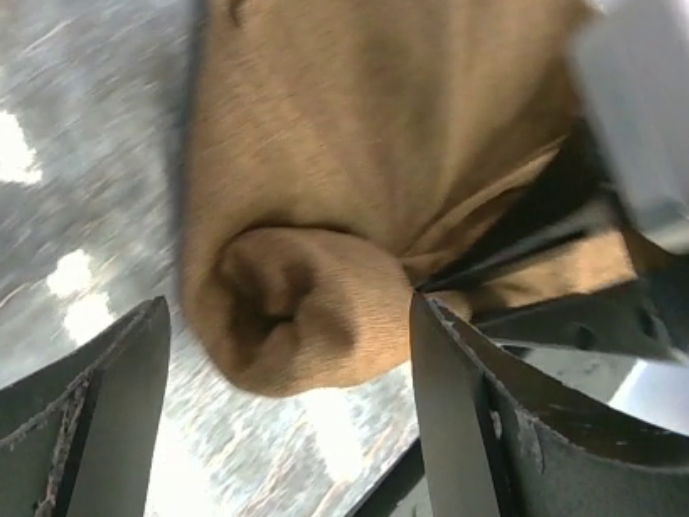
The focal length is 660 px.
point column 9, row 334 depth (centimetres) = 16
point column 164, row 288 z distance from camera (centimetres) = 19
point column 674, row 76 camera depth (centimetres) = 10
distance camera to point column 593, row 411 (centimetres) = 9
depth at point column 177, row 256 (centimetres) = 19
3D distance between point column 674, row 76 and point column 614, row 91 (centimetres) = 1
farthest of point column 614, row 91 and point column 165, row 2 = point column 165, row 2
